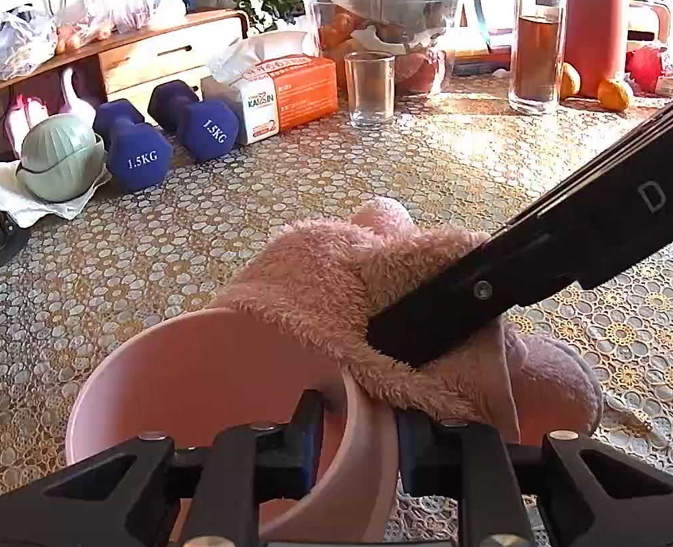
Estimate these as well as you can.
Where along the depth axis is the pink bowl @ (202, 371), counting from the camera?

15 cm

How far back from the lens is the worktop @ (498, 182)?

40 cm

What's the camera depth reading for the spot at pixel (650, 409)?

21 cm

